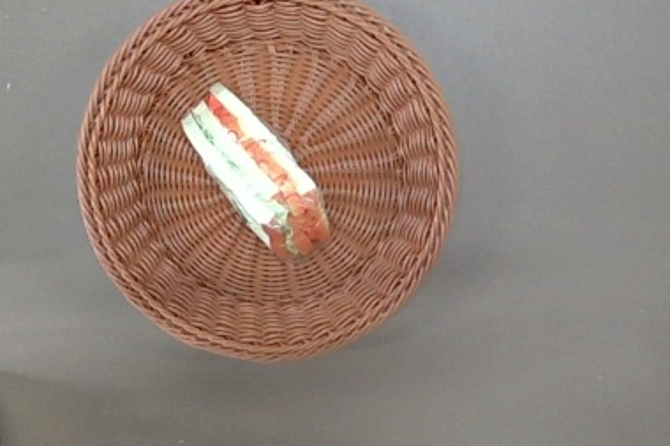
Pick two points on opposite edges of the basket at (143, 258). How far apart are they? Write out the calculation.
Physical span ≈ 29.2 cm
Edges: (76, 169), (457, 169)
Span in pixels = 457 − 76 = 381 px
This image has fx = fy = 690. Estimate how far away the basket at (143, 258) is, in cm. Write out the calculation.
Depth = focal length × physical span / span in pixels = 690 × 29.2 / 381 = 52.9 cm
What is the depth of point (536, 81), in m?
0.566
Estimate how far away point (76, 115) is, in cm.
56.9
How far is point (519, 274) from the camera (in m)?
0.602
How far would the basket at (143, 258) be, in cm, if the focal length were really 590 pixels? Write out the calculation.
Depth = focal length × physical span / span in pixels = 590 × 29.2 / 381 = 45.2 cm
